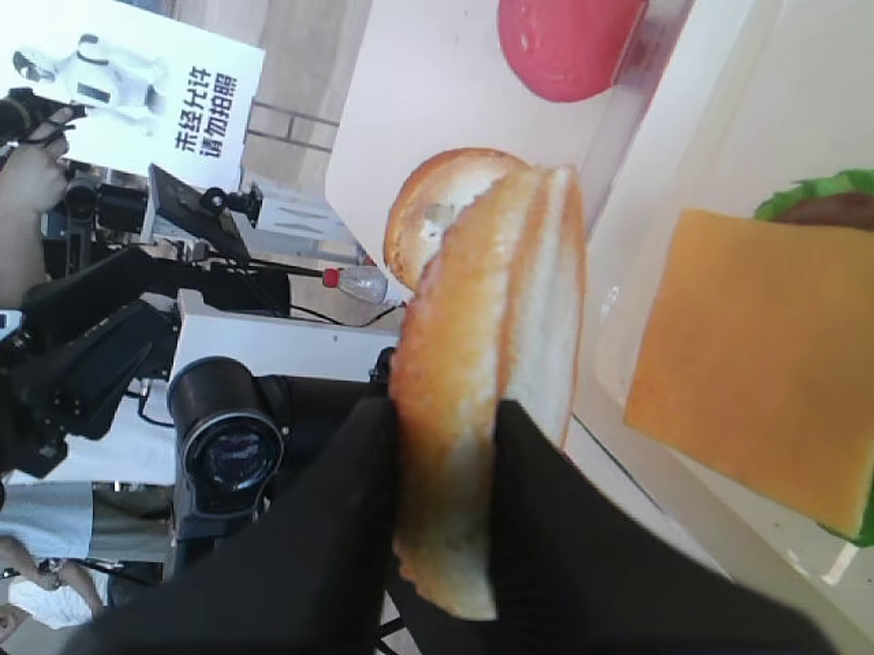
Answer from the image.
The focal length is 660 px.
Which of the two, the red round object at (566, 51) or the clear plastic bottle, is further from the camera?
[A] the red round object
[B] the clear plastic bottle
B
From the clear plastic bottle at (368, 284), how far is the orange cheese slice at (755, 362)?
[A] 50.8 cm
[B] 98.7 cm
B
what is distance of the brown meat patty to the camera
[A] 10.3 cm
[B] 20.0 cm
B
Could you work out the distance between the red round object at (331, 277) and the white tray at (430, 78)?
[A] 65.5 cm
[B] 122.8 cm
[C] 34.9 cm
A
